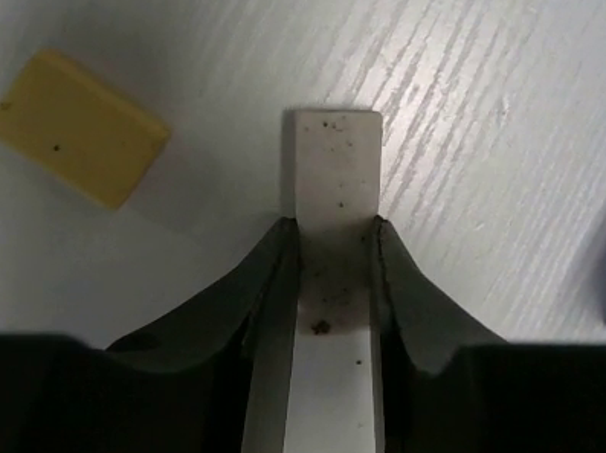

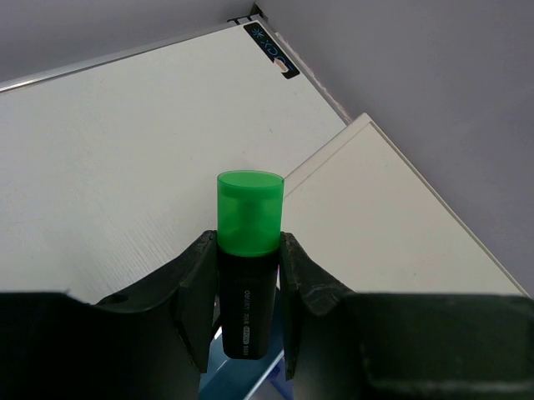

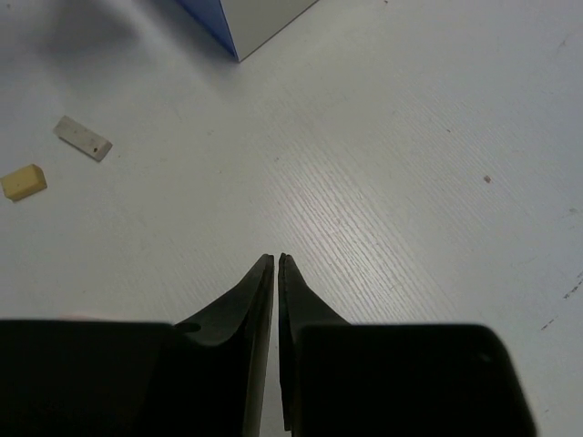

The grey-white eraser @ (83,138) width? 2.2cm
